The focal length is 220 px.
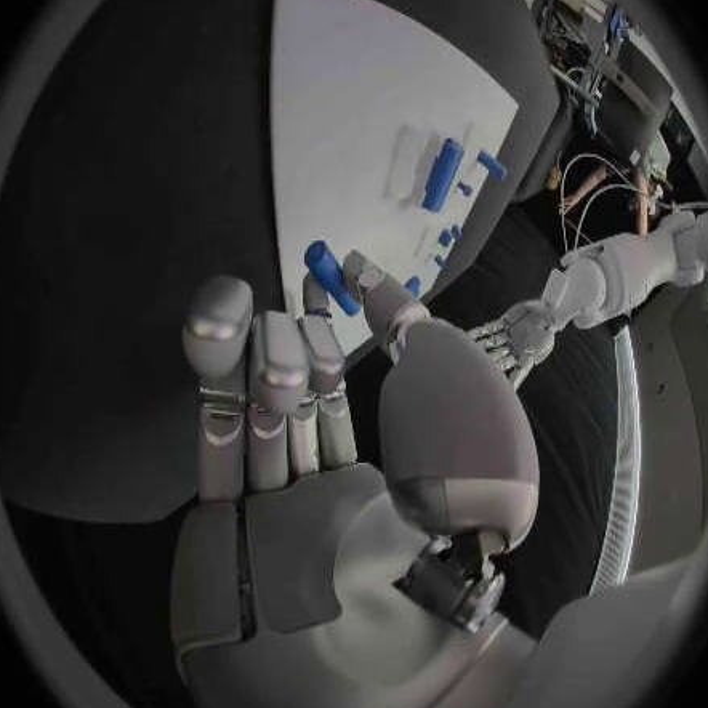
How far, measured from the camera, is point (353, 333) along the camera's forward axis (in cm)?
39.6

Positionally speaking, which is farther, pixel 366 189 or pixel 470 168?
pixel 470 168

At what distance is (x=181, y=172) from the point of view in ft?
0.246

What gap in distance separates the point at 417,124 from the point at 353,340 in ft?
1.030

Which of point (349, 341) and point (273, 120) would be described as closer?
point (273, 120)

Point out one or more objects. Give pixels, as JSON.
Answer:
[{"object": "board", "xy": [377, 87]}, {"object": "peg", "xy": [329, 276]}]

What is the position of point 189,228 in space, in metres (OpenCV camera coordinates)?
(-0.098, -0.059, 0.098)

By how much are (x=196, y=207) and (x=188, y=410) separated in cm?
19.7

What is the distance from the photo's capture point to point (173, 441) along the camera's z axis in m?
0.219

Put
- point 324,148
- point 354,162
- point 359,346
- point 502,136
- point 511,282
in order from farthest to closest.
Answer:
point 511,282
point 359,346
point 502,136
point 354,162
point 324,148

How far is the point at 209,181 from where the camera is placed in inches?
3.51

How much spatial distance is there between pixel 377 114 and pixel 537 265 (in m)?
2.363

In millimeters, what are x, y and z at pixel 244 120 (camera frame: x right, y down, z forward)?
(-58, -97, 79)

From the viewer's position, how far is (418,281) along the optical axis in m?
0.409

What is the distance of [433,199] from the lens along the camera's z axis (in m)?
0.191

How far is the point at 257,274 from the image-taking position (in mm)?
159

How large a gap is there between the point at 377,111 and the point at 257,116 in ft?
0.282

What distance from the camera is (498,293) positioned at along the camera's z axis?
1350 mm
